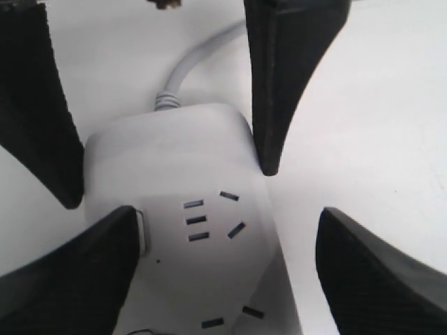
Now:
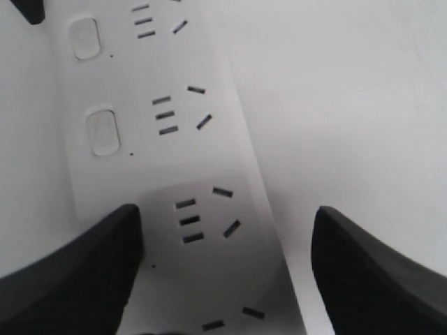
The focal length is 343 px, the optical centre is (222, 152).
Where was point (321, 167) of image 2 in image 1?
out of view
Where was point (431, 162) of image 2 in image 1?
out of view
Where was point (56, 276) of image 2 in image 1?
on the gripper
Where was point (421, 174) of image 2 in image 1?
out of view
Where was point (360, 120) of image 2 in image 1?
out of view
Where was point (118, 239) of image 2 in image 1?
on the gripper
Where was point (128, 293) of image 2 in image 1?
on the gripper
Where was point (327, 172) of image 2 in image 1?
out of view
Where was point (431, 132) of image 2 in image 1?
out of view
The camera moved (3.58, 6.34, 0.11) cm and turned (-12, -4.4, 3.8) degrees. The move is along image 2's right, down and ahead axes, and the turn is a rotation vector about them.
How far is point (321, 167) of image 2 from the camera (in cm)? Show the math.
Same point in image 1: out of view, so can't triangulate
Depth by eye ≈ 14.4 cm
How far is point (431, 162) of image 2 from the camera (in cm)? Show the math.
Same point in image 1: out of view, so can't triangulate
Depth by eye ≈ 14.1 cm
